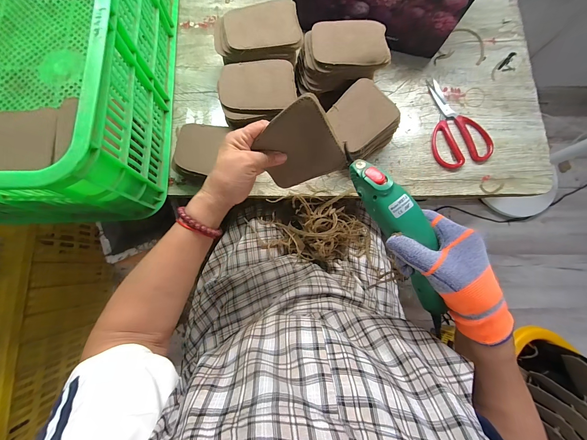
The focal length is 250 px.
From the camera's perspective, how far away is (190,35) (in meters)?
0.519

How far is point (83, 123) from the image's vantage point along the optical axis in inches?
9.87

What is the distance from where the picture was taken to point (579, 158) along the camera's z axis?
1.097 metres

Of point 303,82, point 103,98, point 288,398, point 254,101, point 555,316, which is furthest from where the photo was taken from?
point 555,316

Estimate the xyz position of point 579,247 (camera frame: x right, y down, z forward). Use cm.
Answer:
(123.1, 11.8, 106.3)

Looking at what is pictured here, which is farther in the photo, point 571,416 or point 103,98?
point 571,416

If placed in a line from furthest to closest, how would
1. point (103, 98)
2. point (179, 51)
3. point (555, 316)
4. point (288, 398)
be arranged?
point (555, 316) > point (179, 51) > point (103, 98) > point (288, 398)

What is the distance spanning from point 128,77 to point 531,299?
1.466 m

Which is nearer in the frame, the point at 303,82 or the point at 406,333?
the point at 406,333

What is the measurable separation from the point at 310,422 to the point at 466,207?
1140 mm

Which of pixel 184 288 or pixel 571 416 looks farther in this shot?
pixel 571 416

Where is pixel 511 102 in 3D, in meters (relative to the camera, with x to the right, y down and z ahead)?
(0.449, -0.243, 0.509)

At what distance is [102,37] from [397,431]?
1.568ft

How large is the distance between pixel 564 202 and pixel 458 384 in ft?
4.350

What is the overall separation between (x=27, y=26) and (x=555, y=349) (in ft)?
4.307

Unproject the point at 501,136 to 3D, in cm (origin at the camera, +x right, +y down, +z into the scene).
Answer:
(41.2, -16.5, 48.9)

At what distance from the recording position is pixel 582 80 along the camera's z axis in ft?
3.772

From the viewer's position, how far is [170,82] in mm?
484

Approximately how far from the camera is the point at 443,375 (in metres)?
0.252

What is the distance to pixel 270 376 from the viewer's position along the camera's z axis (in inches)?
8.13

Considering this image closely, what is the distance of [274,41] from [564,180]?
1383 millimetres

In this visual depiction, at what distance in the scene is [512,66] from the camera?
52.4 centimetres

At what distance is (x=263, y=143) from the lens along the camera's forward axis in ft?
1.025
